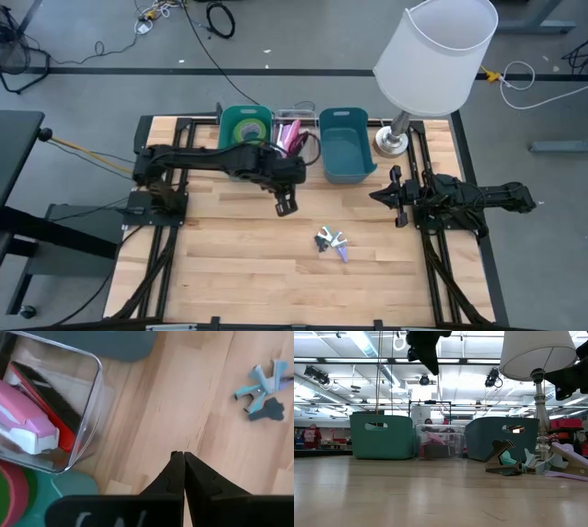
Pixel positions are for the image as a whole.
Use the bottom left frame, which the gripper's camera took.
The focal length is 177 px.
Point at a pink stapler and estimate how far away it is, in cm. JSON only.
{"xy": [23, 426], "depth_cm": 22.6}
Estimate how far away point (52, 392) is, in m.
0.300
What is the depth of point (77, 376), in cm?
32.2
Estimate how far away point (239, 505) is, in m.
0.040
